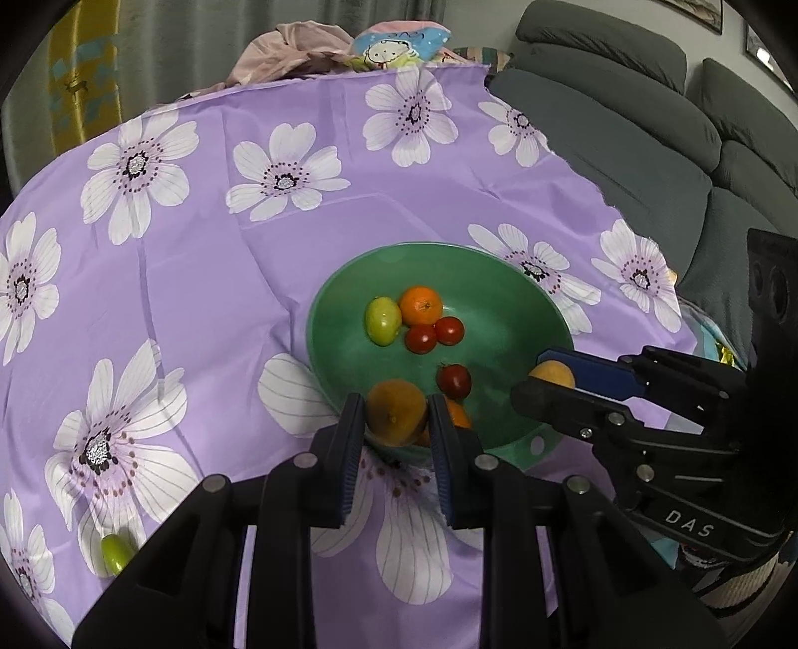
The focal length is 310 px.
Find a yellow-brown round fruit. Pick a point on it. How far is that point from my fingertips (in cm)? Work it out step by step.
Where the fingertips would meet: at (399, 406), depth ≈ 13.1 cm
Yellow-brown round fruit: at (396, 412), depth ≈ 10.9 cm
Forward = object depth - fingertip depth = 10.9 - 13.1 = -2.2 cm
Right of the fingertips ≈ -0.1 cm
Down from the fingertips ≈ -0.4 cm
Straight-line distance = sqrt(forward^2 + right^2 + down^2) = sqrt((-2.2)^2 + (-0.1)^2 + (-0.4)^2) = 2.2 cm
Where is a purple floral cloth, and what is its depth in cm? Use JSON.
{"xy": [209, 279], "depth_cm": 32.6}
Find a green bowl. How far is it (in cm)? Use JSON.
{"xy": [528, 299], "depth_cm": 26.5}
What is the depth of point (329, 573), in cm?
15.9
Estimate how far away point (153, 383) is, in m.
0.227
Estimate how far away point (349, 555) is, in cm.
16.9
